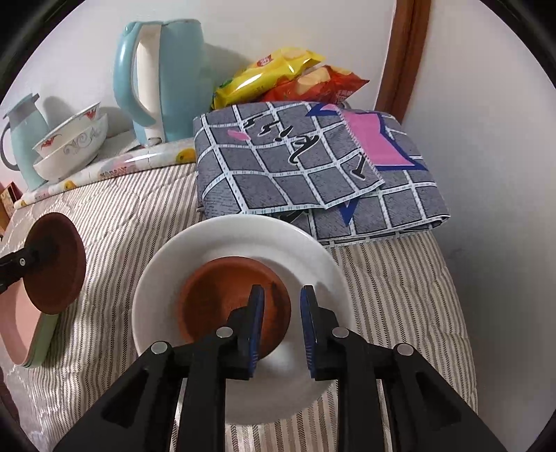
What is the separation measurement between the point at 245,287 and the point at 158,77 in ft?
0.93

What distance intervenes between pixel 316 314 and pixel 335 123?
0.673ft

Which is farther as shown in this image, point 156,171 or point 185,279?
point 156,171

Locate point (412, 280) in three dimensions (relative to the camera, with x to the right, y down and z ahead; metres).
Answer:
(0.128, 0.043, 0.179)

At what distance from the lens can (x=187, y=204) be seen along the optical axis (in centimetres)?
21.7

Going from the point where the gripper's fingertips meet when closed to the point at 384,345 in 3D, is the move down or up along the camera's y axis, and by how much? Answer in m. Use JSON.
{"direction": "down", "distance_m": 0.052}

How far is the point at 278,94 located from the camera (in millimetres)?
257

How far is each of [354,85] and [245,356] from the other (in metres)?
0.33

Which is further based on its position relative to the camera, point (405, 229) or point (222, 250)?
point (405, 229)

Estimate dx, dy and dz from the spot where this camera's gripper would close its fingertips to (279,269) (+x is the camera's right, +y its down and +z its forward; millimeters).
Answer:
(-3, -15, 10)

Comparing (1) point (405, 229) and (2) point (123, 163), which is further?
(2) point (123, 163)

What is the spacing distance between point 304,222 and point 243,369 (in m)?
0.15

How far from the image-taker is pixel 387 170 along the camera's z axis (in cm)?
20.6

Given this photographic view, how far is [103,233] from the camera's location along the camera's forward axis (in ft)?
0.62

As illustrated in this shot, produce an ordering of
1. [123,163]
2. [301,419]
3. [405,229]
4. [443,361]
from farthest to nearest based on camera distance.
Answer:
1. [123,163]
2. [405,229]
3. [443,361]
4. [301,419]

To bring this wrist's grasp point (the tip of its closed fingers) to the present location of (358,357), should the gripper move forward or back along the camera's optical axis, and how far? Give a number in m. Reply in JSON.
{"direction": "back", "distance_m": 0.068}

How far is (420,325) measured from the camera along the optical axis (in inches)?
6.02

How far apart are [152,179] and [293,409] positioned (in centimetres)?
29.0

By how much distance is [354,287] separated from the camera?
0.568 ft

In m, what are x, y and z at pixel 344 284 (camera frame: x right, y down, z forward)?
(0.034, 0.026, 0.111)

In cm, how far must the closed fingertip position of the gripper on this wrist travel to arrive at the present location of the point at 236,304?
3.2

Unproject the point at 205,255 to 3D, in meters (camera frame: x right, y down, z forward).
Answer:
(-0.051, 0.012, 0.135)

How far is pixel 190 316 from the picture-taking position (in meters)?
0.12

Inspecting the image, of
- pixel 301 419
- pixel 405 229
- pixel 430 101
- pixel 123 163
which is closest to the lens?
pixel 301 419

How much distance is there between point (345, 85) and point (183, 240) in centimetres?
28.3

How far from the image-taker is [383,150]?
0.689 ft

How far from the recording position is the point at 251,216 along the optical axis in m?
0.13
